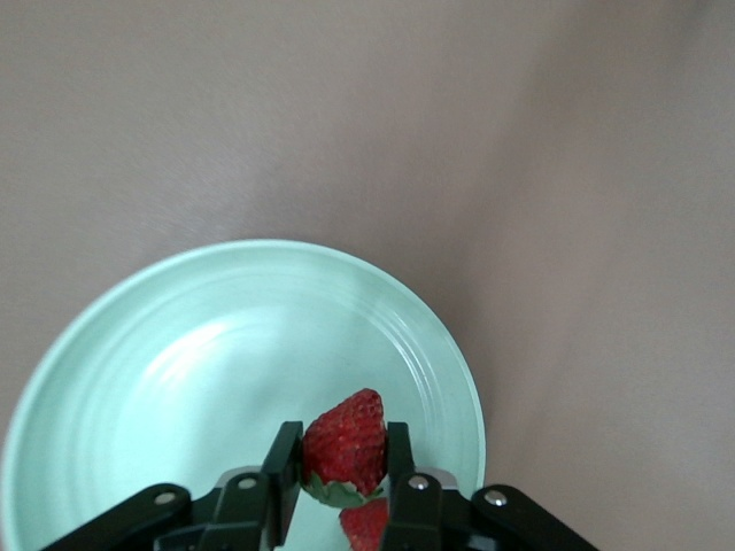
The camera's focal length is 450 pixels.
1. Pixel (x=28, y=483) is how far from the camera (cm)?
Around 17.2cm.
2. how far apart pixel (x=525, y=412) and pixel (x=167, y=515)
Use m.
Around 0.191m.
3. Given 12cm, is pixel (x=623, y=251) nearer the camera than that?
No.
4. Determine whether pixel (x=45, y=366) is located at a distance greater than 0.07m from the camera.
Yes.
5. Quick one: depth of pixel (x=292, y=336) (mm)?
Around 210mm.
